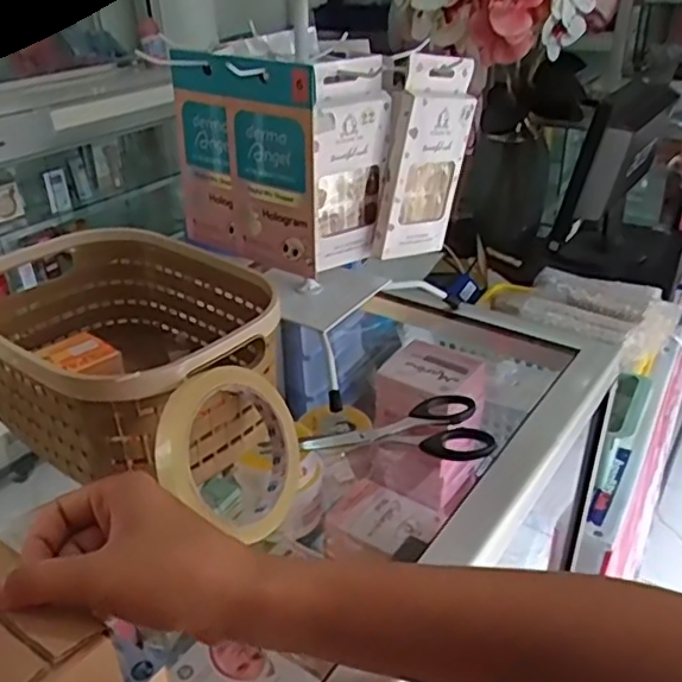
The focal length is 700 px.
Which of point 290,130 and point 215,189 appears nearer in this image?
point 290,130

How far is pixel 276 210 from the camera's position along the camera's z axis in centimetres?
49.4

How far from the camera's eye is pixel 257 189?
0.496 metres

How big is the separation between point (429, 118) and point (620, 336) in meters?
0.454

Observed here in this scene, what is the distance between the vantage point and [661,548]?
1.664 metres

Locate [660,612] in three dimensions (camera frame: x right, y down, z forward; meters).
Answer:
(0.136, 0.116, 0.300)

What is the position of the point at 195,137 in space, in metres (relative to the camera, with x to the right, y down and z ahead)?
(-0.108, -0.151, 0.521)

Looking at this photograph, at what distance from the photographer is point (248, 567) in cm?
28.9

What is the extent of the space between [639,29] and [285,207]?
4.259ft

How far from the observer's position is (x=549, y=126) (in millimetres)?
1262

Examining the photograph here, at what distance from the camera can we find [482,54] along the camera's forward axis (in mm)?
1191

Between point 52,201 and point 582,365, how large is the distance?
5.592 feet

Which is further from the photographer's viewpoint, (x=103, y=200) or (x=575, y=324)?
(x=103, y=200)

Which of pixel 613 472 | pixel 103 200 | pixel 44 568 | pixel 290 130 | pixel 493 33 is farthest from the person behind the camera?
pixel 103 200

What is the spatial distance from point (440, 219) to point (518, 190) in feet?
2.686

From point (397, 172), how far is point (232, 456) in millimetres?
226

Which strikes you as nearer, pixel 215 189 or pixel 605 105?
pixel 215 189

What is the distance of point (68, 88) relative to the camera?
1.766 m

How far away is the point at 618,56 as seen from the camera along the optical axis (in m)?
1.409

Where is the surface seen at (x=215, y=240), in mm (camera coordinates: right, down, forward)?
(-99, -79, 554)

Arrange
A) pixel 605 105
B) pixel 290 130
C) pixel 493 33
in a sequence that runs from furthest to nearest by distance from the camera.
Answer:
pixel 493 33
pixel 605 105
pixel 290 130

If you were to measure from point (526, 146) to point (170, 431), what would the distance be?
1.070 meters

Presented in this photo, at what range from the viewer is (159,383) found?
377 mm
